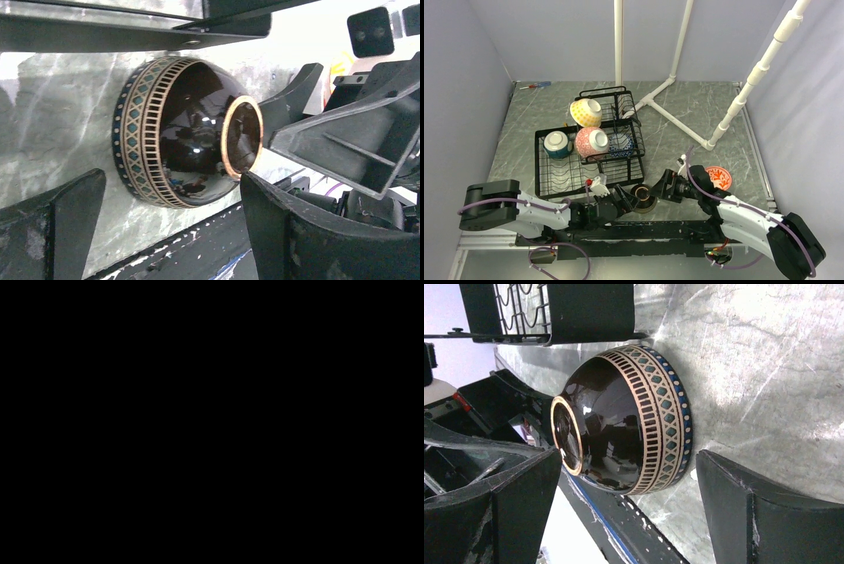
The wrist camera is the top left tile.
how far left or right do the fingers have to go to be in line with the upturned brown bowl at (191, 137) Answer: right: 1.1 centimeters
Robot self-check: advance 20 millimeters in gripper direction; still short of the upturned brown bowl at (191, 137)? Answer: no
